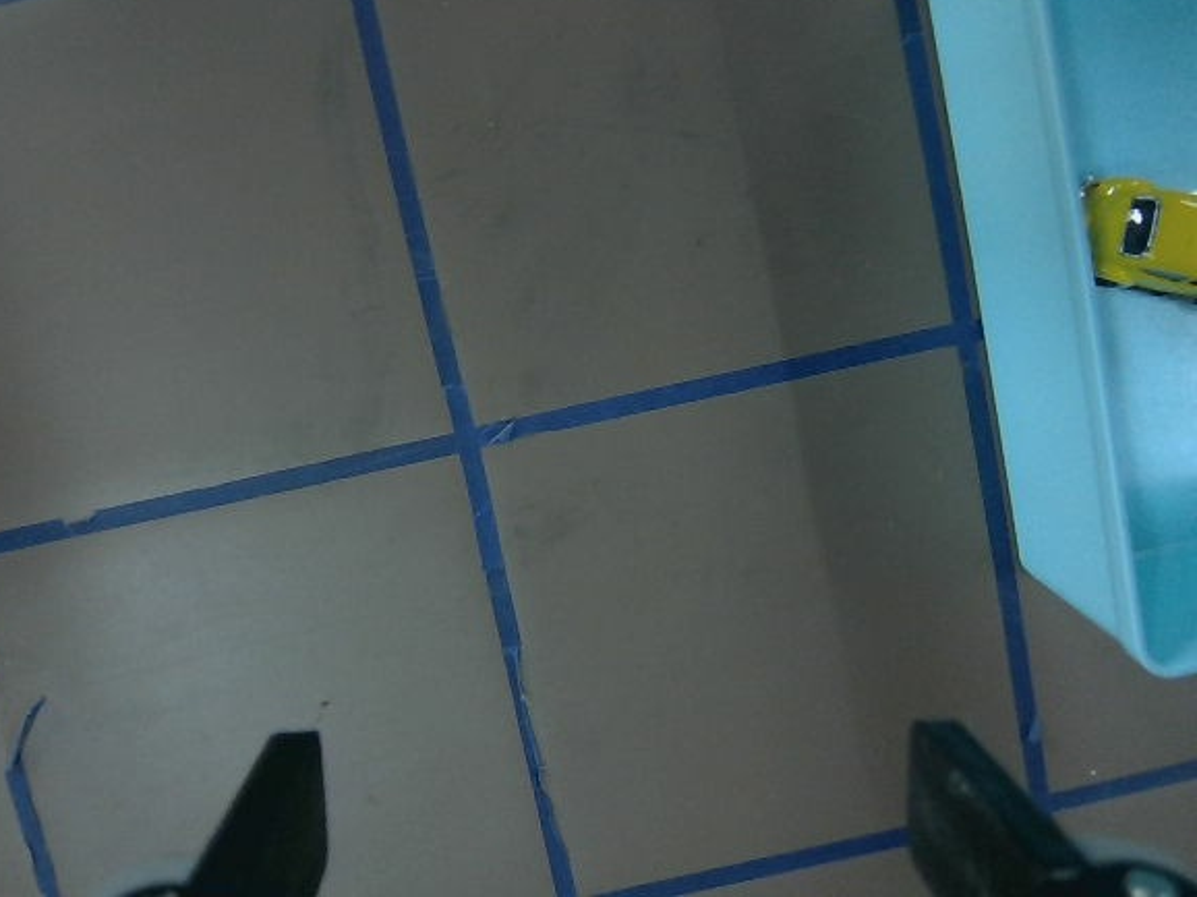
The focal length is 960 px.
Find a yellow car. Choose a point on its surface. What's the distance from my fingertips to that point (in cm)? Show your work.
Where the fingertips would meet: at (609, 747), depth ≈ 16.0 cm
Yellow car: at (1140, 222), depth ≈ 41.8 cm
Ahead = object depth − fingertip depth = 41.8 − 16.0 = 25.8 cm
Right of the fingertips ≈ 25.0 cm
Down from the fingertips ≈ -13.5 cm
Total distance = √(ahead² + right² + down²) = √(25.8² + 25.0² + (-13.5)²) = 38.4 cm
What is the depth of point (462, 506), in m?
0.452
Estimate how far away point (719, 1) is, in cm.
43.1
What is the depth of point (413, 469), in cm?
45.0
